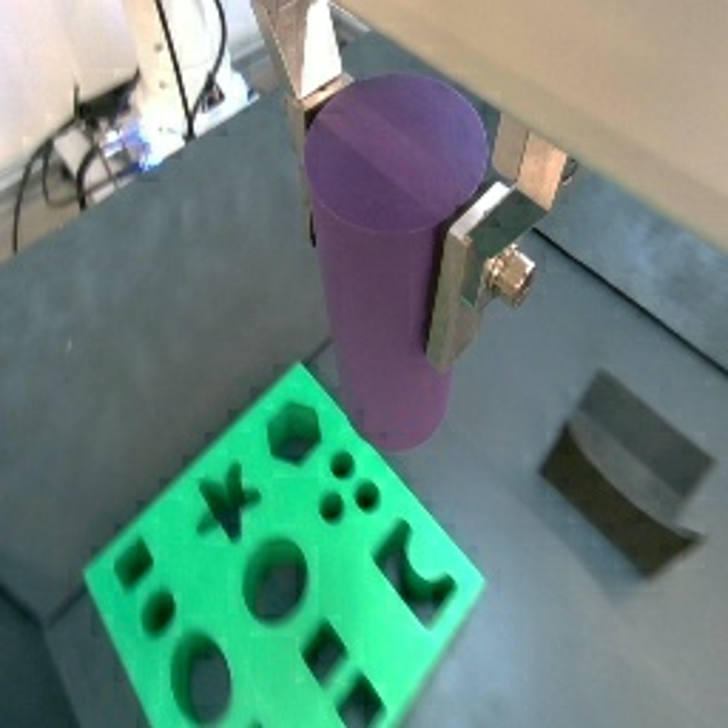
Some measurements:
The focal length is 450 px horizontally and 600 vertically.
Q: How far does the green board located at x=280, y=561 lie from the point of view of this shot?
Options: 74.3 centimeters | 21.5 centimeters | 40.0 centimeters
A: 40.0 centimeters
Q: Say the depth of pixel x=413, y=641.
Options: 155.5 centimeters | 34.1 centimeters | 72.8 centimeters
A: 34.1 centimeters
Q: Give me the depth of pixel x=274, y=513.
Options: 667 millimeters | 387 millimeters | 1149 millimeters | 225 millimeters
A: 387 millimeters
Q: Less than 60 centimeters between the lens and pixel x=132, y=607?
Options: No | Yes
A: Yes
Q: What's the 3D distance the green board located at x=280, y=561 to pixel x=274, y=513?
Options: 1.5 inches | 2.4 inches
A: 1.5 inches
